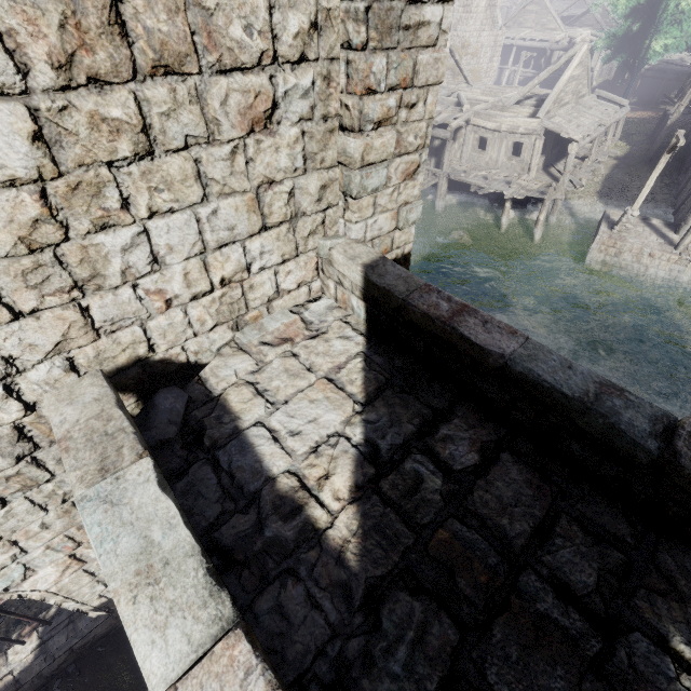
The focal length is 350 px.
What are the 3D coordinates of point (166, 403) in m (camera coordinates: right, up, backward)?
(-1.84, -0.60, -3.56)

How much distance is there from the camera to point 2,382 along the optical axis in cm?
298

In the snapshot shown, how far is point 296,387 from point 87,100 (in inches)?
112

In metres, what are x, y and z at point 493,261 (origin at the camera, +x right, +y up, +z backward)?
(8.59, 4.84, -19.98)

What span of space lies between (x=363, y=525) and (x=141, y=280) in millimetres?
2972

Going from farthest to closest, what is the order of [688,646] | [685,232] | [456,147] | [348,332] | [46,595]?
[456,147]
[685,232]
[46,595]
[348,332]
[688,646]

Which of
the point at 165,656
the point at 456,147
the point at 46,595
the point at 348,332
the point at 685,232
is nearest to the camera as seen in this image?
the point at 165,656

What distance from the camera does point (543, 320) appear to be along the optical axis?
16000 mm

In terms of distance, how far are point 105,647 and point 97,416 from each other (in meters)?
6.32

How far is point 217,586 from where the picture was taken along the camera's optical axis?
194 cm

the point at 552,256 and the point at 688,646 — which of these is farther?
the point at 552,256

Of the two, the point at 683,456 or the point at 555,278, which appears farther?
the point at 555,278

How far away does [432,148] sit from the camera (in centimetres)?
2550

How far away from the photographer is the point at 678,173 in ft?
78.4

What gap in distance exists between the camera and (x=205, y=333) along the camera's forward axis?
4094mm

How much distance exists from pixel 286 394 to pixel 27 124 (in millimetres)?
2849

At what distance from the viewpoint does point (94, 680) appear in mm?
5820

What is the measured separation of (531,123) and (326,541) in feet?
85.1

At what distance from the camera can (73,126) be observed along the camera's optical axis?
2.38m

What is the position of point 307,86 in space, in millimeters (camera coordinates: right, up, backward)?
(-363, 2447, -3270)

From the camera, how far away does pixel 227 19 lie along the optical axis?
2.60 m

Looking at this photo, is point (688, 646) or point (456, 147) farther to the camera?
point (456, 147)

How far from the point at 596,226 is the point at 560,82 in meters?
8.63
